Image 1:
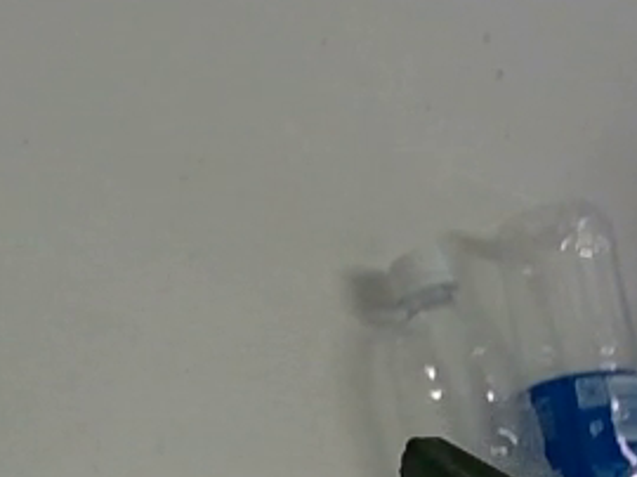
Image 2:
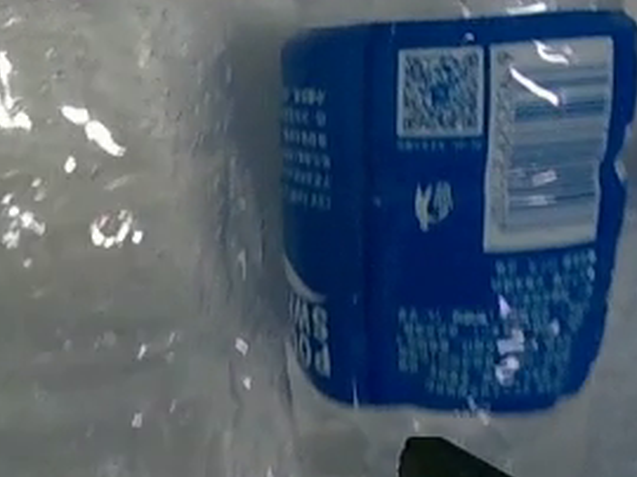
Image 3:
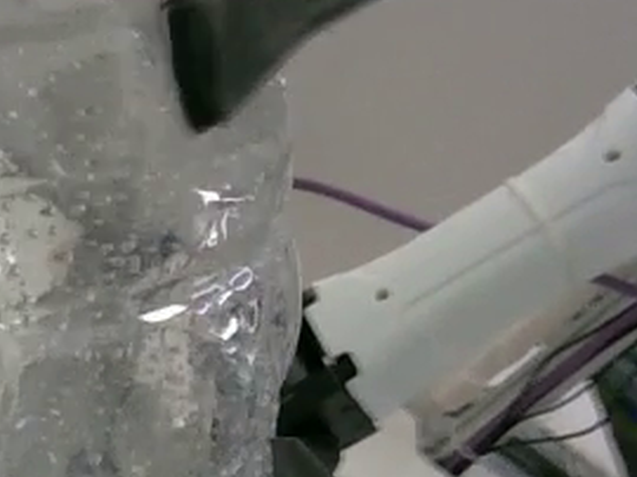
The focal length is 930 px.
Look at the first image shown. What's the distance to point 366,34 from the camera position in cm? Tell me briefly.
The depth is 58.7 centimetres.

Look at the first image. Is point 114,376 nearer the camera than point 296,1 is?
Yes

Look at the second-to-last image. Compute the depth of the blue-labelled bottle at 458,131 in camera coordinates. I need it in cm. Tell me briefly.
About 15.8 centimetres.

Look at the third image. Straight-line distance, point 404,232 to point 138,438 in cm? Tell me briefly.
roughly 63.7 centimetres

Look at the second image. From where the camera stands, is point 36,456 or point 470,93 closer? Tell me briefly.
Point 470,93 sits closer.

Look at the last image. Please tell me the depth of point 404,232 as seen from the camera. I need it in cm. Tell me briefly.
Point 404,232 sits about 74.7 centimetres away.

